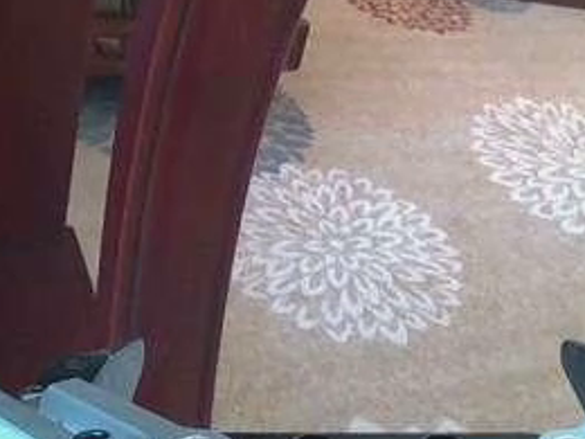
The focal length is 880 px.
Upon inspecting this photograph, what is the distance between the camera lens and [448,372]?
3.198 feet

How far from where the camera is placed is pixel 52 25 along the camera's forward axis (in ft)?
2.431

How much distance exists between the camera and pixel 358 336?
3.245ft

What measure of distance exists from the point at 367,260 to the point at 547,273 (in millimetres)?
252

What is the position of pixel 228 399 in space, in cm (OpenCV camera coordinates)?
(-6.2, 17.5, 87.9)

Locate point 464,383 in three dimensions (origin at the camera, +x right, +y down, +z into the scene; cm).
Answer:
(18.8, 17.7, 96.8)

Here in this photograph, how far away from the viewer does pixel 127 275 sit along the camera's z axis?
1.500 ft

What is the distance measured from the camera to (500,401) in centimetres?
95.9

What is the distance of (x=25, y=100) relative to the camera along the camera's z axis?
30.47 inches

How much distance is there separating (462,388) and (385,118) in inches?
21.81

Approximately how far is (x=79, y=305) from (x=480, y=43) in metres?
1.139

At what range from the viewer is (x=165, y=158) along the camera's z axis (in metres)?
0.418

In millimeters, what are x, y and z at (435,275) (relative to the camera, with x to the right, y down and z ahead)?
(179, 69, 1104)

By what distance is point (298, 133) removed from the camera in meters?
1.298

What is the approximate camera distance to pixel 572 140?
1478 millimetres

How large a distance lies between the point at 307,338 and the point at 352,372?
0.062 meters
